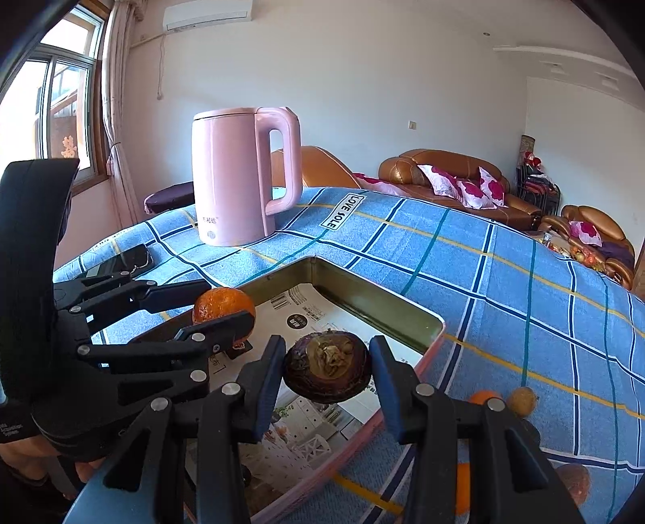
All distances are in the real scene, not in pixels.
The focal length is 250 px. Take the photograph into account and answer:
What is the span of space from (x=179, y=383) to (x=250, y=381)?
0.032 m

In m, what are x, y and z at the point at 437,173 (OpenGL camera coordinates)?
(1.031, 0.949, -1.959)

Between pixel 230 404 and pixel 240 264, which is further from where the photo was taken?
pixel 240 264

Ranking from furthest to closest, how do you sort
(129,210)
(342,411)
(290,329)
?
(129,210), (290,329), (342,411)

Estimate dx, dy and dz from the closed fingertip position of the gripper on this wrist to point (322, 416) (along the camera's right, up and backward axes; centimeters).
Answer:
(-0.3, -5.8, -1.9)

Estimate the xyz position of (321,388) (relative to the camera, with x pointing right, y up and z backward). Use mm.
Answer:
(-1, -47, -98)

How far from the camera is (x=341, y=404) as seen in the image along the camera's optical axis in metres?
0.157

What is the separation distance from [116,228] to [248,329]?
2.095 meters

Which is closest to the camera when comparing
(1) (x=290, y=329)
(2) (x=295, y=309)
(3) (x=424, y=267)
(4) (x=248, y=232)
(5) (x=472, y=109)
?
(1) (x=290, y=329)

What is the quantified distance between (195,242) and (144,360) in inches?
13.20

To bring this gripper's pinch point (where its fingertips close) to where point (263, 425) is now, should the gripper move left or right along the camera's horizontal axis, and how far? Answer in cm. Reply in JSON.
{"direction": "left", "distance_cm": 2.1}

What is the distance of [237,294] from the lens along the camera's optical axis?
16.3 cm

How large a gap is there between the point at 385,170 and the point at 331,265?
91.82 inches

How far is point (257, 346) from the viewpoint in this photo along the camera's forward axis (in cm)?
19.8

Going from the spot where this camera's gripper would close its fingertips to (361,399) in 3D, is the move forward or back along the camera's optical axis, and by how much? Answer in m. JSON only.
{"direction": "forward", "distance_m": 0.030}

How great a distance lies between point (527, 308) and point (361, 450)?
0.247 metres

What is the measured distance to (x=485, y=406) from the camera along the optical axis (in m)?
0.060

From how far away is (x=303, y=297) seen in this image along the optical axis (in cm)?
25.4

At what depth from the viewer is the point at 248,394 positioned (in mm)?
74

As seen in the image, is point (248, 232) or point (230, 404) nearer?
point (230, 404)

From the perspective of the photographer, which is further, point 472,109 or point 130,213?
point 472,109

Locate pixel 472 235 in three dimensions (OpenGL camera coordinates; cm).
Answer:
(21.1, 6.0, -30.8)

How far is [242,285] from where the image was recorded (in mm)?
200

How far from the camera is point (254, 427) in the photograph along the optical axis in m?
0.062

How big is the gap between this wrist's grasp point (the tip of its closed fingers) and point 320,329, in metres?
0.092

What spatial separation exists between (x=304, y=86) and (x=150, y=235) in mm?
2111

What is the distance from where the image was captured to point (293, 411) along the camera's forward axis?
0.152 meters
